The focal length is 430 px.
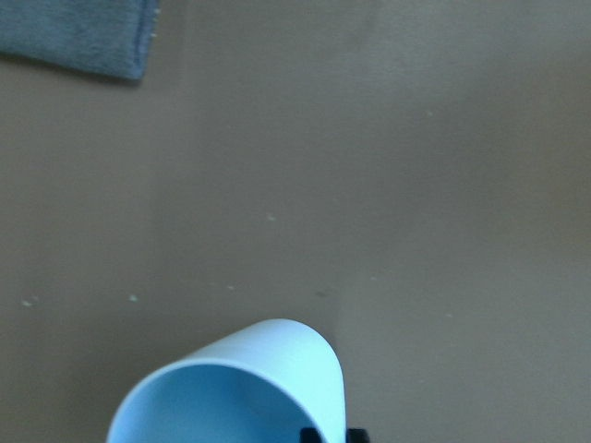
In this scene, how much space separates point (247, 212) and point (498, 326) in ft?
0.451

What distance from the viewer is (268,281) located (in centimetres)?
21.6

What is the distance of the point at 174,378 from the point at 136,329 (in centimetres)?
5.2

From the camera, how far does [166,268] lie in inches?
8.58

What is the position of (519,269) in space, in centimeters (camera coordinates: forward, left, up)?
(21.1, -11.0, -2.5)

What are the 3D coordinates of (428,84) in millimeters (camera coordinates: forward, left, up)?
(209, -65, 66)

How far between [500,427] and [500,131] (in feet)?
0.486

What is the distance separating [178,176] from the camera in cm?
21.6

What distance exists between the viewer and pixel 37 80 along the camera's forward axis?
8.53 inches

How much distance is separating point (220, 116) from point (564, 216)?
0.177 metres

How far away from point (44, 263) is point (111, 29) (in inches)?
4.85

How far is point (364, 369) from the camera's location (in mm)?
215

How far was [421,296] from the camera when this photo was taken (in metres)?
0.213

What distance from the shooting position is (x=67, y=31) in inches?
8.33

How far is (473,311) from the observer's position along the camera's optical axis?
0.212m

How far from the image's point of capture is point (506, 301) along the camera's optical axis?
0.212 meters

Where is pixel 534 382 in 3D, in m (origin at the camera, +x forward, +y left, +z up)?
(0.213, -0.119, -0.081)

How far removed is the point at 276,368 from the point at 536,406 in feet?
0.487
